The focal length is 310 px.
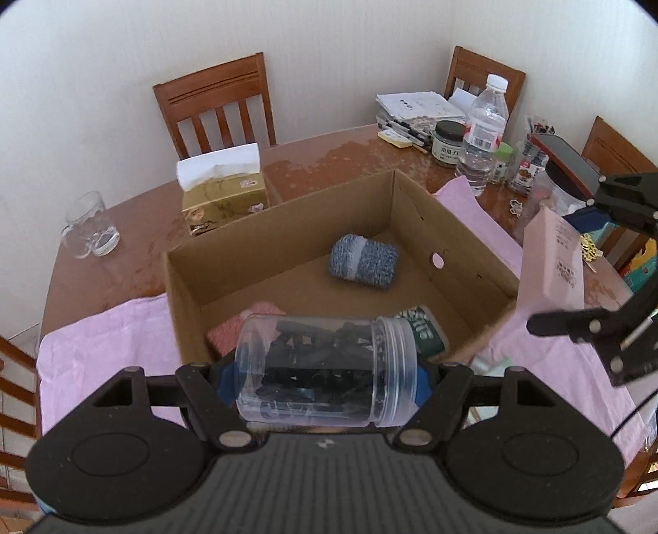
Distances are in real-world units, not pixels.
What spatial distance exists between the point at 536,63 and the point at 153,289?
1.343 meters

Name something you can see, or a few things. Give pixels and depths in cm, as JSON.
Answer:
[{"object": "open corrugated cardboard box", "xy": [411, 214], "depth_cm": 36.5}]

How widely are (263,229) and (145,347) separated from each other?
0.209 m

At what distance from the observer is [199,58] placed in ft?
2.471

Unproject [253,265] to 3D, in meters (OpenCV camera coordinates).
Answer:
(-0.085, -0.013, 0.357)

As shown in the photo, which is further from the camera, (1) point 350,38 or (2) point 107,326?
(1) point 350,38

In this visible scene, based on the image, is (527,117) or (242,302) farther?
(527,117)

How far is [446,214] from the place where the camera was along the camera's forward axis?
0.303 metres

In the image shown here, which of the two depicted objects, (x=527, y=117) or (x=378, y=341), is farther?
(x=527, y=117)

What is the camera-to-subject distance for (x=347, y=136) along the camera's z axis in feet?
2.054

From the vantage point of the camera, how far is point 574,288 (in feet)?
0.460

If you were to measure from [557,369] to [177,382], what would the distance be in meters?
0.394

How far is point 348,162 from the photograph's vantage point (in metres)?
0.559

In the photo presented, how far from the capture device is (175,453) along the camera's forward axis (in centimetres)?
5.0

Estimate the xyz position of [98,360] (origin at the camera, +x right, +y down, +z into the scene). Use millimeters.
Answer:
(-302, 111, 312)

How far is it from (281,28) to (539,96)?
966 mm

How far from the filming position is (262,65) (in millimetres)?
843

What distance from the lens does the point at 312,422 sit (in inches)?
4.47
